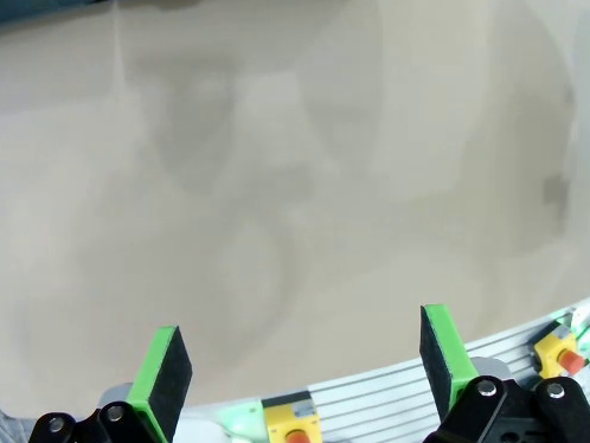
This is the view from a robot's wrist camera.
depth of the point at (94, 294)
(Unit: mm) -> 367 mm
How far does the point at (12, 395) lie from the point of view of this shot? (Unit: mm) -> 375 mm
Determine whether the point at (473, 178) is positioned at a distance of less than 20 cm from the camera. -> no
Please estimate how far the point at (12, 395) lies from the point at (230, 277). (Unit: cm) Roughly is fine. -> 29 cm
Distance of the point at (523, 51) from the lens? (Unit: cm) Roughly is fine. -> 39 cm
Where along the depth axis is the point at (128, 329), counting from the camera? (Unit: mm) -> 383 mm
